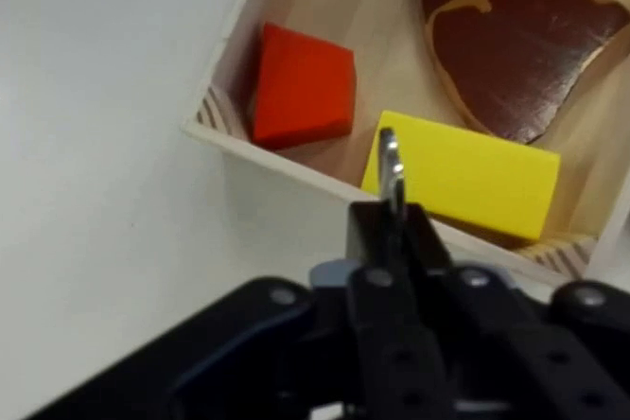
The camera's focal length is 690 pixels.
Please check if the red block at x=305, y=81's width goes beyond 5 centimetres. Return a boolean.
false

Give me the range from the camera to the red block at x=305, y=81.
23.3 centimetres

